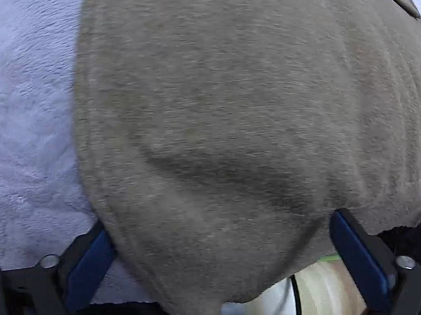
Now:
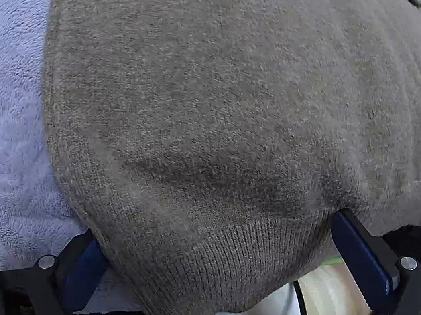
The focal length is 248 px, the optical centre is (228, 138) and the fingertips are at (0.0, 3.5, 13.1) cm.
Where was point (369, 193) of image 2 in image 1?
[366, 192]
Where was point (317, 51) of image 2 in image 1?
[321, 63]
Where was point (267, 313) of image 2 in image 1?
[266, 304]
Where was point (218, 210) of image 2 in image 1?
[232, 203]
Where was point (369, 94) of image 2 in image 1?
[366, 103]
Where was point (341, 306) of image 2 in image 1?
[337, 301]
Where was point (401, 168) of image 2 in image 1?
[395, 170]
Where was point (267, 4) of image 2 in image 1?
[279, 19]
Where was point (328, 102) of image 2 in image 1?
[330, 109]
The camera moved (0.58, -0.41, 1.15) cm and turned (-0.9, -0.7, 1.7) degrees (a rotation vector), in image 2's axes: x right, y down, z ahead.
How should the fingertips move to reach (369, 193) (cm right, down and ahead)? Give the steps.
Same point in image 1: (366, 192)
Lens distortion: too large to triangulate
Estimated depth ~ 11.6 cm
Right of the camera ~ 7.6 cm
Down from the camera ~ 3.0 cm
Offset = (right, down, depth) - fingertips = (7.6, 3.0, 11.6) - (0.0, 3.5, 13.1) = (7.6, -0.5, -1.5) cm
Would closing now pinch that exact spot? no
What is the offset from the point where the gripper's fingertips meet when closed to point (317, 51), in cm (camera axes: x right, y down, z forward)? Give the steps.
Same point in image 1: (321, 63)
Lens distortion: too large to triangulate
Estimated depth ~ 11.5 cm
Right of the camera ~ 4.5 cm
Down from the camera ~ -4.4 cm
Offset = (right, down, depth) - fingertips = (4.5, -4.4, 11.5) - (0.0, 3.5, 13.1) = (4.5, -7.9, -1.6) cm
Would closing now pinch that exact spot? no
